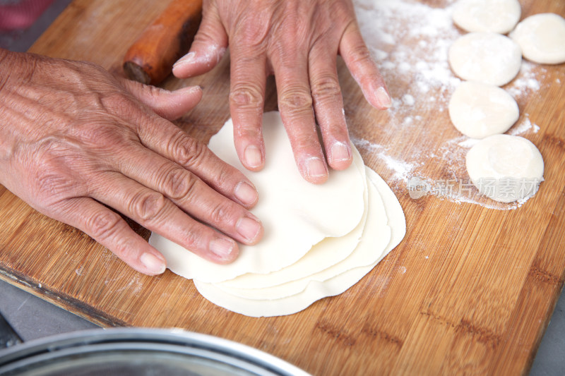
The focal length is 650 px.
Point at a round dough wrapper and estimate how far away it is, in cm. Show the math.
Pixel: (278, 209)
Edge pixels: (172, 270), (361, 162)
Apparent size = √((361 − 172)² + (270 − 162)²) = 218 px
Physical size ≈ 12.0 cm
Distance = focal length × physical size / apparent size = 650 × 12.0 / 218 = 35.8 cm
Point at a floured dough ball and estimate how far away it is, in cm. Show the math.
Pixel: (505, 167)
Edge pixels: (467, 159), (542, 176)
Apparent size = √((542 − 467)² + (176 − 159)²) = 77 px
Physical size ≈ 4.5 cm
Distance = focal length × physical size / apparent size = 650 × 4.5 / 77 = 38.0 cm
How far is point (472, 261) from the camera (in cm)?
35.4
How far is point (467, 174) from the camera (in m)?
0.387
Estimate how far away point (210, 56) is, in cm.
41.5
